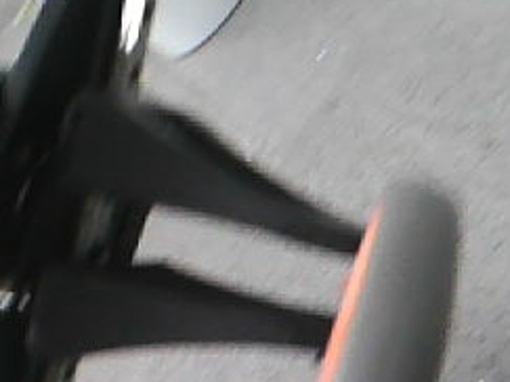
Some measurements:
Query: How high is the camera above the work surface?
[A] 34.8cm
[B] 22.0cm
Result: A
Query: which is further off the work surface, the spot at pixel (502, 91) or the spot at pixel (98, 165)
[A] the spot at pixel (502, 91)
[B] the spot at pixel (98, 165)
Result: B
